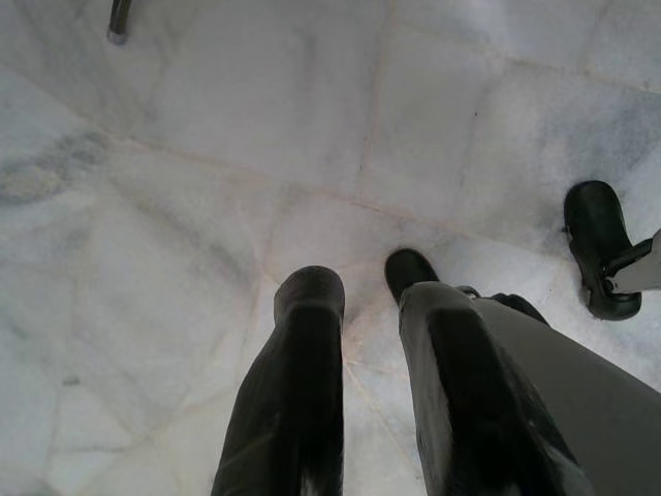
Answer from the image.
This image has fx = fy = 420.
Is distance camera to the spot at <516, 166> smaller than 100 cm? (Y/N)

Y

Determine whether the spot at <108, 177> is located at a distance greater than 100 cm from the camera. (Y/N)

N

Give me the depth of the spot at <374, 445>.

63.7 cm

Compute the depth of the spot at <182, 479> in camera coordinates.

69.4 cm

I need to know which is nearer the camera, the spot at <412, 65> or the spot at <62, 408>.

the spot at <412, 65>

